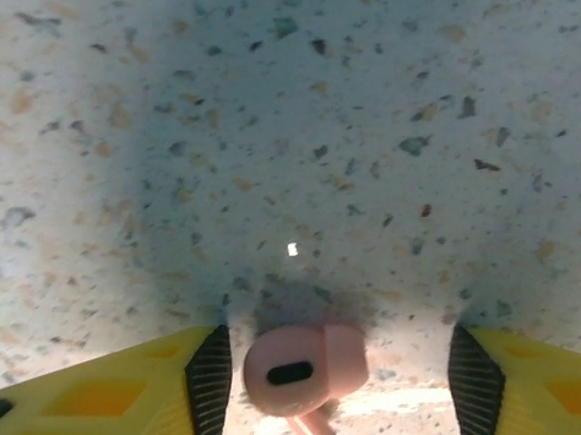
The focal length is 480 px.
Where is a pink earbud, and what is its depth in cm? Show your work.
Position in the image: (298, 366)
Edges: (251, 349), (345, 395)
Apparent size = sqrt((345 - 251)**2 + (395 - 349)**2) = 105 px
Actual size ~ 1.9 cm
Depth = focal length * actual size / apparent size = 480 * 1.9 / 105 = 8.7 cm
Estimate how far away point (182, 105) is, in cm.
7.5
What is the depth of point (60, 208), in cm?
8.4
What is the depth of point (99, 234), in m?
0.086
